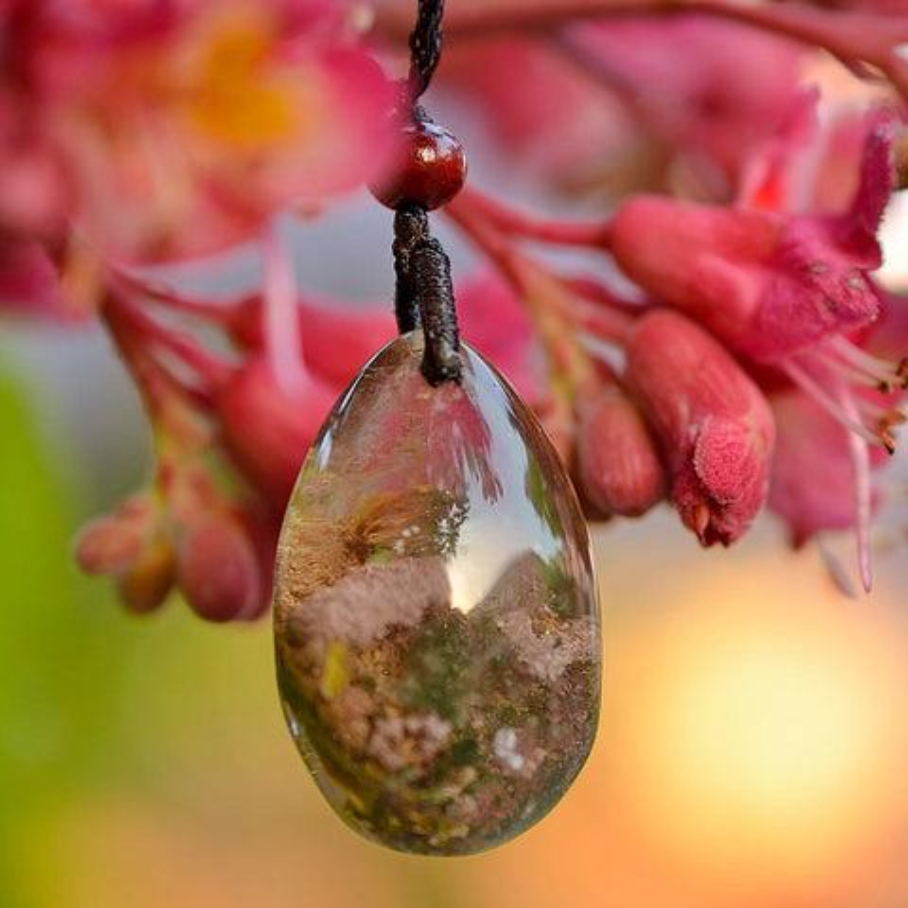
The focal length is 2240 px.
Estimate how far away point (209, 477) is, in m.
0.175
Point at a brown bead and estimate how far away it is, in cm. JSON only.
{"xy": [424, 169], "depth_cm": 15.0}
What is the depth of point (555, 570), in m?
0.146
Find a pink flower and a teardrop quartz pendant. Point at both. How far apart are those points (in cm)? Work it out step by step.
Pink flower: at (787, 314), depth: about 15.8 cm
Teardrop quartz pendant: at (437, 611), depth: about 14.3 cm
Gap across the image: about 3.2 cm
Depth gap = 15.8 - 14.3 = 1.5 cm
Total distance = sqrt(gap across the image^2 + depth gap^2) = sqrt(3.2^2 + 1.5^2) = 3.5 cm
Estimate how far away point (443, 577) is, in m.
0.143
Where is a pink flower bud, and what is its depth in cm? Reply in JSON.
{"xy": [702, 424], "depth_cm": 15.6}
